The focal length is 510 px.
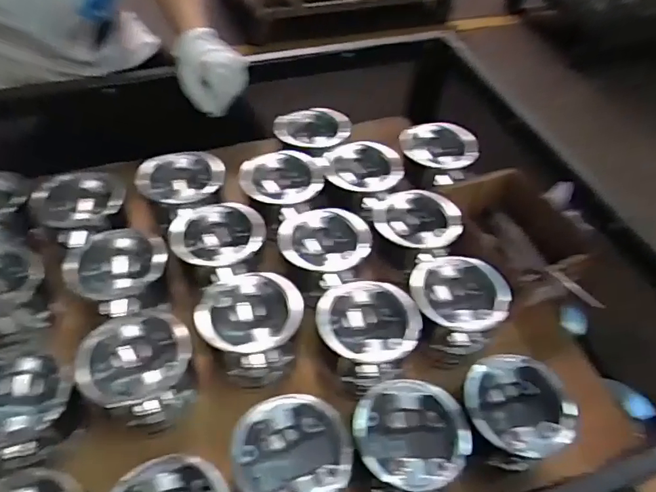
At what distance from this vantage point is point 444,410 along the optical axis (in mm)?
547

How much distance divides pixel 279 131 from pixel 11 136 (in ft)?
1.424

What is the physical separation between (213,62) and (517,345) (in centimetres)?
61.1

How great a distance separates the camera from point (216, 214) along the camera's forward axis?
0.714m

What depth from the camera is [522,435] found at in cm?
55.5

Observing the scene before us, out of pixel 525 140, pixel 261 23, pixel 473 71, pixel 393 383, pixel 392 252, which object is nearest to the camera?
pixel 393 383

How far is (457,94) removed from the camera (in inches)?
40.24

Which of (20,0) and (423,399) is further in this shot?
(20,0)

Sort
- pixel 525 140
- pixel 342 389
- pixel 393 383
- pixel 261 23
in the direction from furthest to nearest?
pixel 261 23
pixel 525 140
pixel 342 389
pixel 393 383

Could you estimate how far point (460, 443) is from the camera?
1.722 feet

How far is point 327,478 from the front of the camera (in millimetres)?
494

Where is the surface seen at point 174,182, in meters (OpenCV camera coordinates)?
(-0.235, -0.097, 0.784)

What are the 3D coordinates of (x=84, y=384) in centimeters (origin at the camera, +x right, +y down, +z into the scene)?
(-25.3, 14.4, 53.2)

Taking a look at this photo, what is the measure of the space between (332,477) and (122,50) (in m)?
0.802

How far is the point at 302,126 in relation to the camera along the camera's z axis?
0.873 m

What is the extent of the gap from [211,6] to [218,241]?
6.195 ft

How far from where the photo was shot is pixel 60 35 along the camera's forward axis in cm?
75.0

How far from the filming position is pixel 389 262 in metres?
0.712

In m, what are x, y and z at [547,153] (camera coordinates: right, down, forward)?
(0.327, -0.137, 0.763)

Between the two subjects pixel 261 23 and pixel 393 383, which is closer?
pixel 393 383

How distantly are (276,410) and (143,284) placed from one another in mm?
234

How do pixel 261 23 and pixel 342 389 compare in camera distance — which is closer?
pixel 342 389

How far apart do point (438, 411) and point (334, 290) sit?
18.0 centimetres
